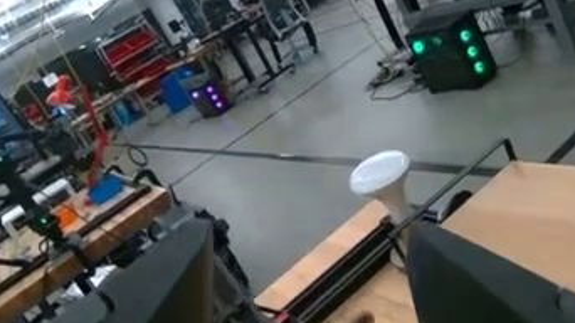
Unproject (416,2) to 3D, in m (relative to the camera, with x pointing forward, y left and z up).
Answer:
(3.918, -0.912, 1.134)

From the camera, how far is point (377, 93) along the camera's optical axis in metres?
4.40

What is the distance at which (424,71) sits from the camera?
12.413ft

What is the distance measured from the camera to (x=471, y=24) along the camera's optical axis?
346.5cm

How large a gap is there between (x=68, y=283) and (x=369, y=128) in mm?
2425

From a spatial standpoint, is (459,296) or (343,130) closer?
(459,296)

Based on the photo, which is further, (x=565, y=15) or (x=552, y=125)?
(x=565, y=15)

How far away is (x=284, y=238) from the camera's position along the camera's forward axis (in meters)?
3.03

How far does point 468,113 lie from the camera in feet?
10.86

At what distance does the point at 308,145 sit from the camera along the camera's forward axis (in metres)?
4.09

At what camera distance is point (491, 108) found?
126.35 inches

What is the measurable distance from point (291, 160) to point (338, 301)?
3.17 m

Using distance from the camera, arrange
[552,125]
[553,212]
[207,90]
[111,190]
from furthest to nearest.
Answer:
[207,90], [552,125], [111,190], [553,212]

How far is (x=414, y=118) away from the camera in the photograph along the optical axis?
3.62m

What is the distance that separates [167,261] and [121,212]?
2.05m

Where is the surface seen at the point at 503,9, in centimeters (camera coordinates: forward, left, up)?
(368.5, -143.7, 101.7)

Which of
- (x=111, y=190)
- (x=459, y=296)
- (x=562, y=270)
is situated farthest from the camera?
(x=111, y=190)

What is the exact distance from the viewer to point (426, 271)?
98mm

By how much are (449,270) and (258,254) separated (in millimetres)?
2962

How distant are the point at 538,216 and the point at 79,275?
1.67m

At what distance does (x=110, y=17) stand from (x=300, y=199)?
122.16 inches

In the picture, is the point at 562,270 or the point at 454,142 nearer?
the point at 562,270

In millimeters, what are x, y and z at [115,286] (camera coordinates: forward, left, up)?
(76, 24, -17)
